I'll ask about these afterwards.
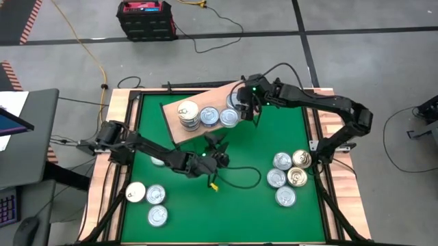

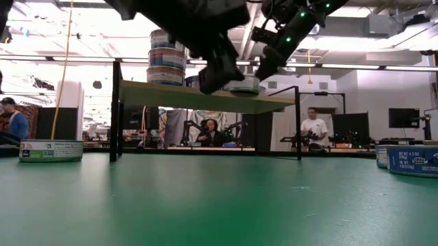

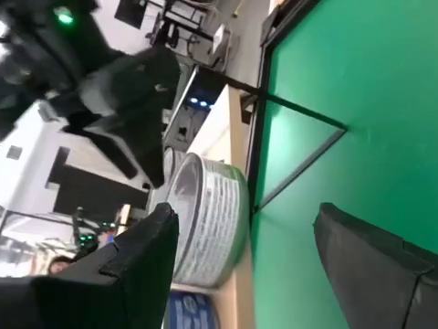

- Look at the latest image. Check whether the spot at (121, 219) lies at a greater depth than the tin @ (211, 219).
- Yes
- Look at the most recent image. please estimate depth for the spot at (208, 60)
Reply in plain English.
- Around 4.130 m.
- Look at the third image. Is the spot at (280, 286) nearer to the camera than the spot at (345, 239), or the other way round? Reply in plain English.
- Going with the spot at (345, 239).
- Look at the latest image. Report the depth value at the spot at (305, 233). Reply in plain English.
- About 0.352 m from the camera.
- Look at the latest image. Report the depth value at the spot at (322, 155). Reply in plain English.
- I'd estimate 0.361 m.
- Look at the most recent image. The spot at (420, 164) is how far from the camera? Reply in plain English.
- Its depth is about 0.241 m.
